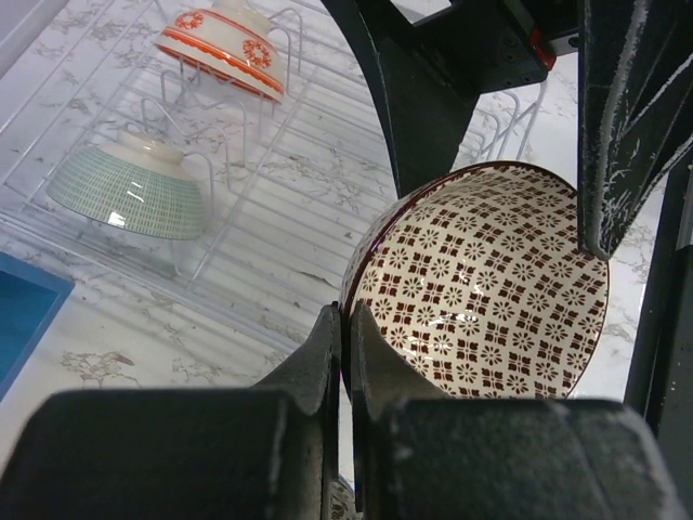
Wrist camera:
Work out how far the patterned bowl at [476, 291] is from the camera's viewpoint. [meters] Maybe 0.179 meters.
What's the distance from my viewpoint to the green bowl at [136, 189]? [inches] 11.5 inches, roughly.
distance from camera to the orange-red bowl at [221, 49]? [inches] Its depth is about 12.7 inches.
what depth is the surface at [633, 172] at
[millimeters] Somewhere near 125 millimeters.
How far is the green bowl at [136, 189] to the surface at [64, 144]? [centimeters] ~20.5 centimeters
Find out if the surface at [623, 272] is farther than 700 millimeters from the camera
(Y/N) N
